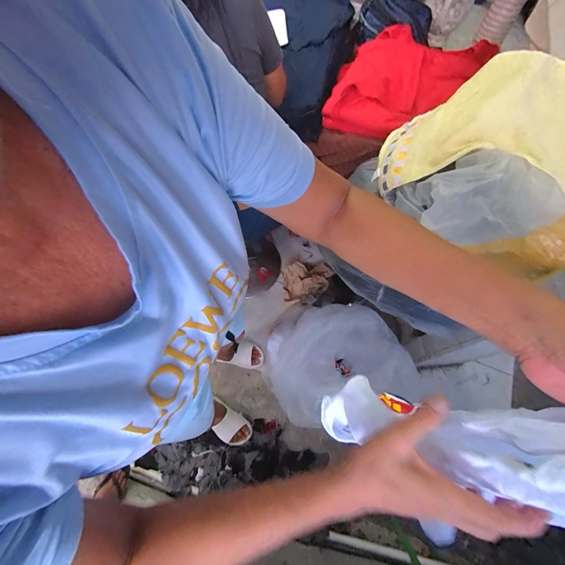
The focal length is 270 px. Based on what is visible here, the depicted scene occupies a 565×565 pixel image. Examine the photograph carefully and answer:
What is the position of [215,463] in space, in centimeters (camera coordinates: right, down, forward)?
(-25.7, 69.5, 103.5)

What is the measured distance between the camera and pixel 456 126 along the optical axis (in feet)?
1.815

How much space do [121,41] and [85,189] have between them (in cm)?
7.8

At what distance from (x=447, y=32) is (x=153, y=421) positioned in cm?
143.4

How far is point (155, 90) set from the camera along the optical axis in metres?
0.154

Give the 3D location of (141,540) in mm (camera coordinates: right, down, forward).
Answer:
(-124, 226, 236)

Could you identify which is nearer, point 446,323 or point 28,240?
point 28,240

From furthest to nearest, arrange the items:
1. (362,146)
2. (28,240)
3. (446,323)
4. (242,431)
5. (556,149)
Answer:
(242,431), (362,146), (446,323), (556,149), (28,240)

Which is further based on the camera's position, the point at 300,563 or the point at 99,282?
the point at 300,563

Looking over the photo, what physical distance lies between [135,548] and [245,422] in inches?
37.05

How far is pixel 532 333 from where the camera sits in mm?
185

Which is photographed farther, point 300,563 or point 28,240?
point 300,563

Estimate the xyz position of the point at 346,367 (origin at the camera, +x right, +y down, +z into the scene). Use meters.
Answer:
(0.273, 0.364, 1.155)

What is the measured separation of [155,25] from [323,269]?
1.237 meters

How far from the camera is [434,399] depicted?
0.250 meters

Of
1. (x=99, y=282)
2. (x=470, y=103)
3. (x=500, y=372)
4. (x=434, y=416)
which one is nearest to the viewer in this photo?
(x=99, y=282)

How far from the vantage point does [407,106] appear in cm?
83.3

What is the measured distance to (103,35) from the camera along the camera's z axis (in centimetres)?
13.2

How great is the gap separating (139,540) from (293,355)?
2.724 feet

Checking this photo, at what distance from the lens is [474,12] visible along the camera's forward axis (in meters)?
1.532

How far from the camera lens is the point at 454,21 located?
92.9 centimetres

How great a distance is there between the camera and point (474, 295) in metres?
0.213

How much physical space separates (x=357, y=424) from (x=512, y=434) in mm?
174
